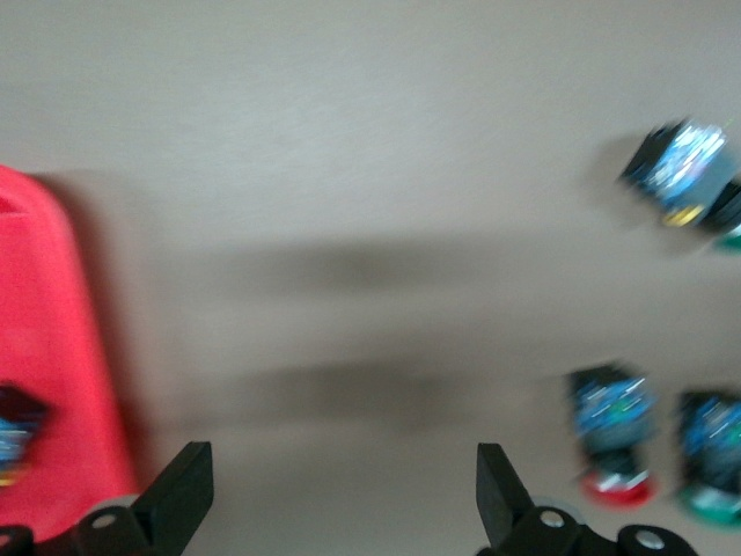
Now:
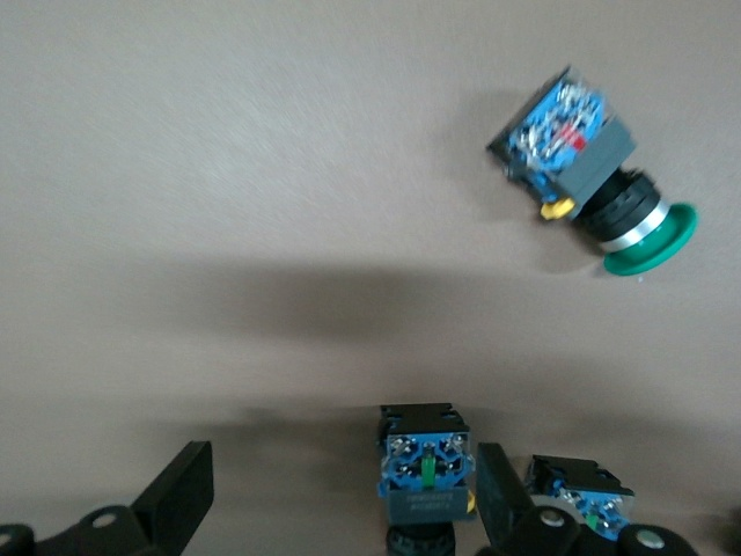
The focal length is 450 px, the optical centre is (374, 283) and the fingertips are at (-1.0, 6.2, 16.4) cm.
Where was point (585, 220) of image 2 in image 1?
[702, 223]
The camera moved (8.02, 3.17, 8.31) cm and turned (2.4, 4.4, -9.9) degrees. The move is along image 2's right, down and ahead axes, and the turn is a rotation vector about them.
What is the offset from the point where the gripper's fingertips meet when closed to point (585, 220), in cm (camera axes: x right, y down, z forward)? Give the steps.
Same point in image 1: (702, 223)
Lens distortion: small
Without the rotation = (702, 223) rotated by (-2.4, -4.4, 9.9) degrees = (655, 296)
Parallax in y = 296 - 220 = 76 px
Pixels from centre = 296 - 283 = 13 px
Depth = (focal length * move down - pixels from centre * move ahead) / parallax = (450 * 3.17 - 13 * 8.31) / 76 = (1426.5 - 108.03) / 76 = 1318.47 / 76 = 17.3 cm
Right of the camera = (x - centre x) * depth / focal length = (585 - 374) * 17.3 / 450 = 8.1 cm
Down from the camera = (y - centre y) * depth / focal length = (220 - 283) * 17.3 / 450 = -2.4 cm
Offset = (right, down, depth) - fingertips = (8.1, -2.4, 17.3) - (-1.0, 6.2, 16.4) = (9.1, -8.6, 0.9) cm
Between the fingers? no
